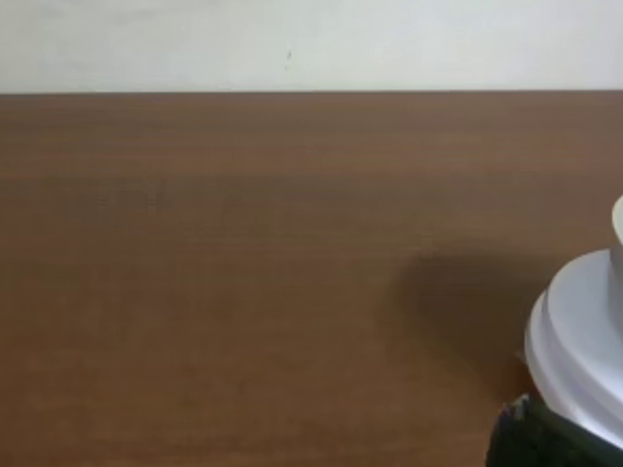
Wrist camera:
> Between the spot at x=367, y=393 and the spot at x=495, y=41, which is further from where the shot was taken?
the spot at x=495, y=41
> Between the spot at x=568, y=46 and the spot at x=31, y=363, which is further from where the shot was taken?
the spot at x=568, y=46
> Between the spot at x=174, y=281 and the spot at x=238, y=123, which is further from where the shot was taken?
the spot at x=238, y=123
> Estimate depth: the spot at x=555, y=288.
36.3 cm
